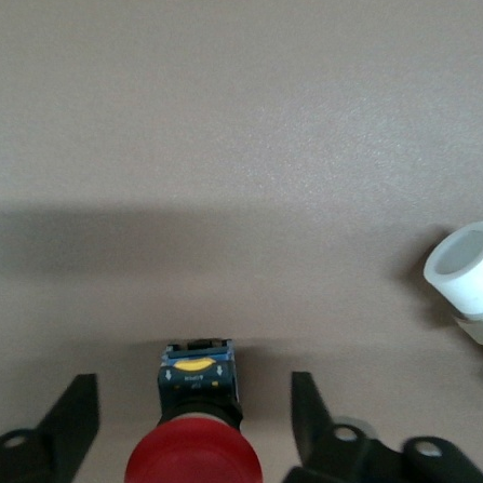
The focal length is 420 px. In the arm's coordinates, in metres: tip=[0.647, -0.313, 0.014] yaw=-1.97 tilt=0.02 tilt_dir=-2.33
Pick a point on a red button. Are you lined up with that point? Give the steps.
Red button: pixel (193, 456)
Spot straight below the gripper: (195, 389)
Offset right in the image ≈ 0.002 m
Offset up in the image ≈ 0.007 m, ignoring height (the point only appears below the landing spot because of the viewpoint)
Image right, in the arm's axes = (cos(yaw), sin(yaw)) = (cos(-1.97), sin(-1.97)) = (-0.389, -0.921)
Image up, in the arm's axes = (-sin(yaw), cos(yaw)) = (0.921, -0.389)
Move = offset right × image right + offset up × image up = 0.002 × (-0.389, -0.921) + 0.007 × (0.921, -0.389) = (0.006, -0.005) m
New position = tip + move = (0.647, -0.313) + (0.006, -0.005) = (0.653, -0.318) m
Distance to move = √(0.006² + (-0.005)²) = 0.008 m
Lined up (within 0.02 m)? 0.008 < 0.02, so yes
